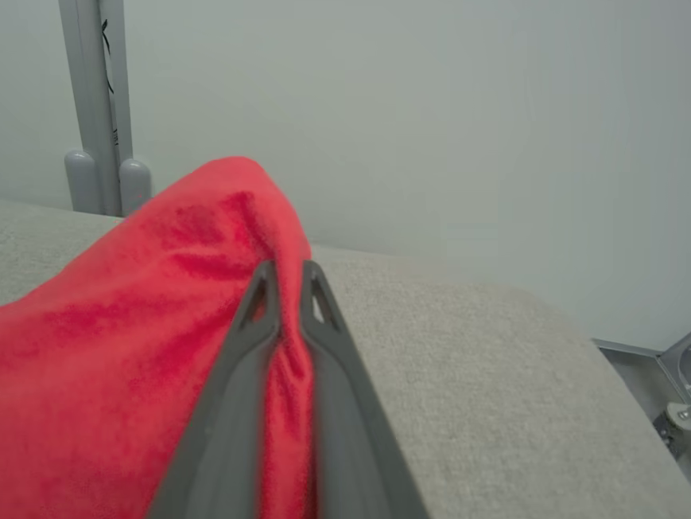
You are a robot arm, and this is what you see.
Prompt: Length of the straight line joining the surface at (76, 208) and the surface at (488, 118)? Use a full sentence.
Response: Going straight from the surface at (76, 208) to the surface at (488, 118) covers 54.2cm.

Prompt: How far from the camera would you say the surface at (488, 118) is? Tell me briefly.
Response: The surface at (488, 118) lies at roughly 47.1cm from the camera.

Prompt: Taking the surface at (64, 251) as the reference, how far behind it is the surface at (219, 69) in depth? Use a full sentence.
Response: Relative to the camera, the surface at (219, 69) is deeper than the surface at (64, 251) by 20.4cm.

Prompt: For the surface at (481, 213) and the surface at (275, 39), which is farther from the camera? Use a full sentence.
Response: Seen from the camera, of the surface at (481, 213) and the surface at (275, 39) the further one is the surface at (481, 213).

